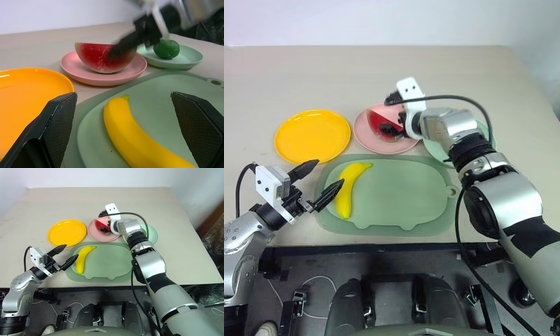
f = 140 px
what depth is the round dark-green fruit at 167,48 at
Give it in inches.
14.7
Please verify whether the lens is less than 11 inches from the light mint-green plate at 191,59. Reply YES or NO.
NO
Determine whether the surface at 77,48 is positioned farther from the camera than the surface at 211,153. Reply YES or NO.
YES
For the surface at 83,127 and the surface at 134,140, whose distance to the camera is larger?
surface at 83,127
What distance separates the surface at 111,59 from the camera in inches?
10.7
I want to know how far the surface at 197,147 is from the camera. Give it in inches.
2.8
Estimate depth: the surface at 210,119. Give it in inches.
2.4
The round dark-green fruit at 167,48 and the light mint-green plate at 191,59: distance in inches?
3.4
